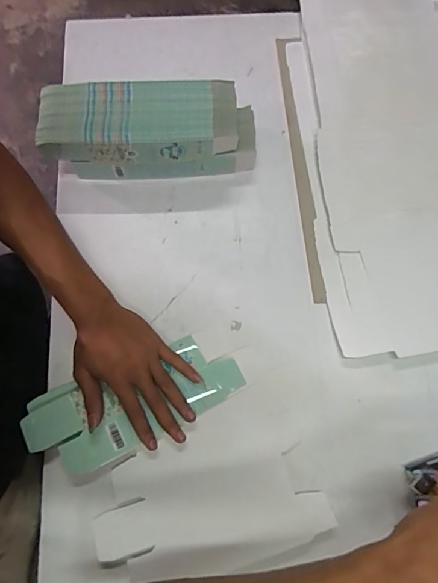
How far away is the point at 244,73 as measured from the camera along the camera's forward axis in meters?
0.66

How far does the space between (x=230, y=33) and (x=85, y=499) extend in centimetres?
71.5

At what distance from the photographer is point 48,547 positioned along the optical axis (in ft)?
1.44

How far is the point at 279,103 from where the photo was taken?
25.22 inches

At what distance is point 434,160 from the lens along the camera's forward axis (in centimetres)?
58.2

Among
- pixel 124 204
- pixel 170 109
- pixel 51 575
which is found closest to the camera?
pixel 51 575

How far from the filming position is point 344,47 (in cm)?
65.5

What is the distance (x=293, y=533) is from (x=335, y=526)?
0.04m

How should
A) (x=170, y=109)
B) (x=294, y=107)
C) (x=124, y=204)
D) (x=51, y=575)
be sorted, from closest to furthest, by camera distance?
(x=51, y=575) < (x=170, y=109) < (x=124, y=204) < (x=294, y=107)

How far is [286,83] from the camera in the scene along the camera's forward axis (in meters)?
0.65

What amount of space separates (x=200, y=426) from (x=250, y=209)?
0.29m

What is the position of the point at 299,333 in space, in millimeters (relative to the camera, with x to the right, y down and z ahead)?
(100, 52, 522)

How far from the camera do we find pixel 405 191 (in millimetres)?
579

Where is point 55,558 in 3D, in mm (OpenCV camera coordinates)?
(-173, 281, 435)

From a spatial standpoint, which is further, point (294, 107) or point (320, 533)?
point (294, 107)

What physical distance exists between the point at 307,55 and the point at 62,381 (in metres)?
0.61

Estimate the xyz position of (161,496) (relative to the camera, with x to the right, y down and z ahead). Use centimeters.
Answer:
(-6.4, 22.4, 45.3)

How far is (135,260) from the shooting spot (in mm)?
550

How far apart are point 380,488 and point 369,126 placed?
0.48 metres

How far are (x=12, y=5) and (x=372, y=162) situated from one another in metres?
1.82

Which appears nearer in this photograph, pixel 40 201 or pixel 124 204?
pixel 40 201

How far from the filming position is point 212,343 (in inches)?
20.21

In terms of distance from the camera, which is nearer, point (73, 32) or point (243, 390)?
point (243, 390)
